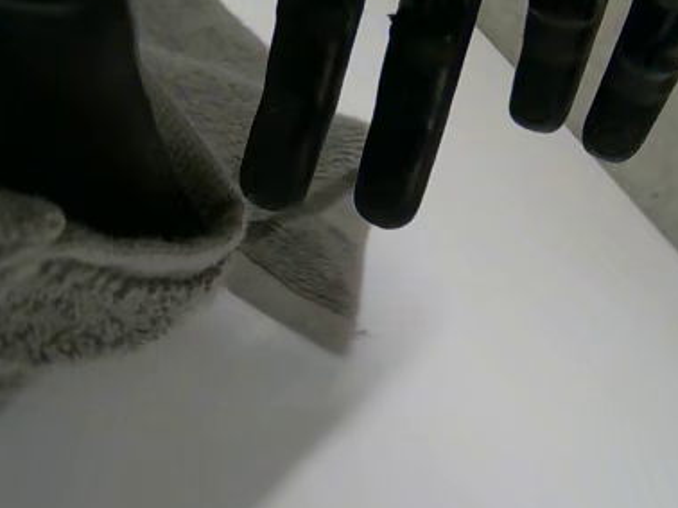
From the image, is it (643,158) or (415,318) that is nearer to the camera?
(415,318)

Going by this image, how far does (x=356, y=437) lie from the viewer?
0.817 ft

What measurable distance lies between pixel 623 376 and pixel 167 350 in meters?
0.297

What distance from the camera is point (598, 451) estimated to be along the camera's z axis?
0.343 metres

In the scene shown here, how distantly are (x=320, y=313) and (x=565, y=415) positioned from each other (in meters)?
0.148

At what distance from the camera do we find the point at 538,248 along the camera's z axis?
45.3 centimetres

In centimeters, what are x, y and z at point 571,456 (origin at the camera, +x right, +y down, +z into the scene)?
(10.9, 9.5, 32.5)

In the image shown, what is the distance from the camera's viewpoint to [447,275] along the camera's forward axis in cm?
35.8

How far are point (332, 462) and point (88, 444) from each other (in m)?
0.083

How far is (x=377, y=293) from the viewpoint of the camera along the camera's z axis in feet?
1.016

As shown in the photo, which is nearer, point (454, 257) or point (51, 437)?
point (51, 437)

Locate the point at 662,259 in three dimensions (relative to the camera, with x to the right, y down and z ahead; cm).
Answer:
(28.1, 0.5, 61.3)

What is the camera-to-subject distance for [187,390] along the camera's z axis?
21.8 centimetres

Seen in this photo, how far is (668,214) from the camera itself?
653 mm

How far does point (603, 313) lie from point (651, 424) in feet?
0.270

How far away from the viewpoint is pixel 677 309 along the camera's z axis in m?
0.556

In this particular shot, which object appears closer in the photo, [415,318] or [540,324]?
[415,318]

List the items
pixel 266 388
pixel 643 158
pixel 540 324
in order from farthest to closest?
pixel 643 158 > pixel 540 324 > pixel 266 388

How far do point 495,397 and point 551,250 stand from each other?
175mm

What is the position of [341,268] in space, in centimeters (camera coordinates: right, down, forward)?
(0.1, 0.6, 29.6)

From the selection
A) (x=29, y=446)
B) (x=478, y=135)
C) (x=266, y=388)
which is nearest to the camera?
(x=29, y=446)

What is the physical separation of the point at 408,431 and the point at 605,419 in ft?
0.501

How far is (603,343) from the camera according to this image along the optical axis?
0.425 metres
